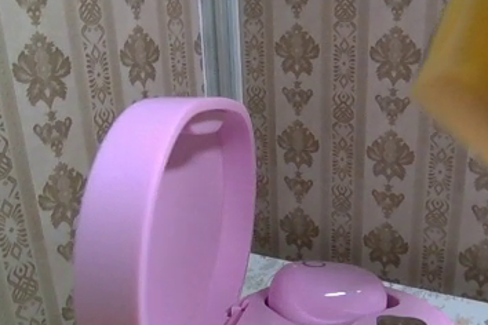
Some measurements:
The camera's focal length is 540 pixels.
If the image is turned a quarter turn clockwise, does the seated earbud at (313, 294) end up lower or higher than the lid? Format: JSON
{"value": "lower"}

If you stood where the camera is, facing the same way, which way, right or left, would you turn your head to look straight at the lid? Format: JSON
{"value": "left"}

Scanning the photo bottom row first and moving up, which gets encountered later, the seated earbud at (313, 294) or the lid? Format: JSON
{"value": "the lid"}

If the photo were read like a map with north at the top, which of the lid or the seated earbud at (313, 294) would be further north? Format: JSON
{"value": "the lid"}

